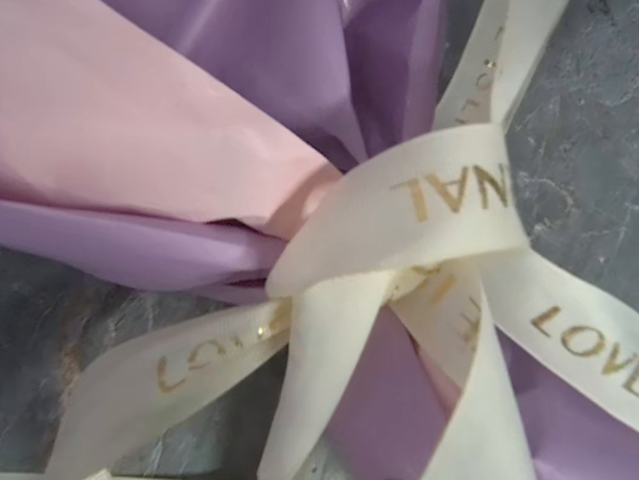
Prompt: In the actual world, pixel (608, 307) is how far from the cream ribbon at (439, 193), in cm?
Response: About 5.3 centimetres apart.

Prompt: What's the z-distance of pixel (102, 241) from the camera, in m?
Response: It's 0.114 metres away.

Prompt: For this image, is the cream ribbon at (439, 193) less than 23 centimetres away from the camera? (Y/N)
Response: Y

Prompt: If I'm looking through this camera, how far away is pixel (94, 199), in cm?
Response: It's roughly 11.6 centimetres from the lens.

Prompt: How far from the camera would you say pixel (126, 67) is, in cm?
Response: Roughly 10.4 centimetres from the viewpoint.

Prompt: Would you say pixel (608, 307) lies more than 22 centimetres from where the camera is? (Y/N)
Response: N

